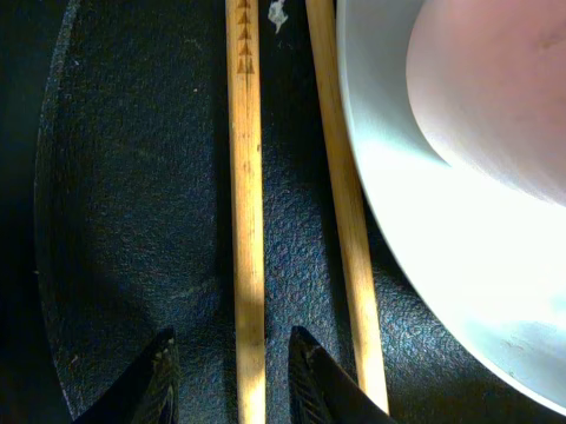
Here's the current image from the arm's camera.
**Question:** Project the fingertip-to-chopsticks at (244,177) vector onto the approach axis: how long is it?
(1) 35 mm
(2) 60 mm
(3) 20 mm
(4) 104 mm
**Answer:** 3

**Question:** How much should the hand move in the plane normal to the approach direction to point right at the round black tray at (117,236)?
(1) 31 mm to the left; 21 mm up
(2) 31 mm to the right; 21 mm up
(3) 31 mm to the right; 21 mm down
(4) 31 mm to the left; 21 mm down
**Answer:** 1

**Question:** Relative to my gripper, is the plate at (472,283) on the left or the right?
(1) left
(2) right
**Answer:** 2

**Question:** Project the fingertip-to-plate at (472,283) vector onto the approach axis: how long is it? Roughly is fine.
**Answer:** 10 mm

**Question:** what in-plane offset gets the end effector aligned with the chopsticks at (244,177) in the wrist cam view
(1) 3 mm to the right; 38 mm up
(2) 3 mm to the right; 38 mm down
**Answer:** 1

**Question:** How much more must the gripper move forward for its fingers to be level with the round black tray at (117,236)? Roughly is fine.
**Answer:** 19 mm

